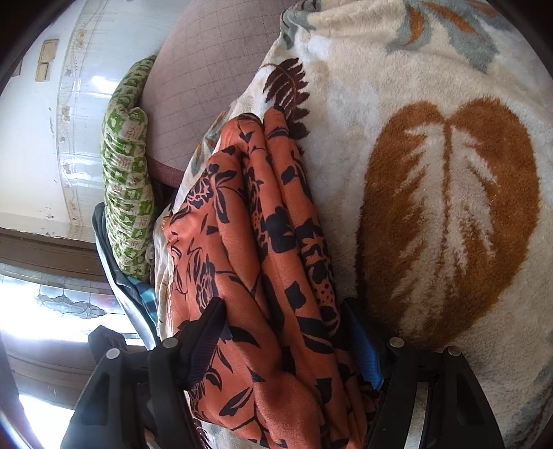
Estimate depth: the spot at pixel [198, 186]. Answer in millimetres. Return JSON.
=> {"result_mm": 197}
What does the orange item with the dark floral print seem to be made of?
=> Fabric
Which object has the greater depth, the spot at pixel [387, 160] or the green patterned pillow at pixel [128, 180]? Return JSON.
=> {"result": "green patterned pillow at pixel [128, 180]"}
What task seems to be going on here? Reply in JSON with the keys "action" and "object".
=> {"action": "handling or folding", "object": "orange floral cloth"}
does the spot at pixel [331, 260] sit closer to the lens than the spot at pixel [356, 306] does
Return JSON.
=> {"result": false}
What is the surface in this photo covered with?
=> A fuzzy, leaf-patterned blanket
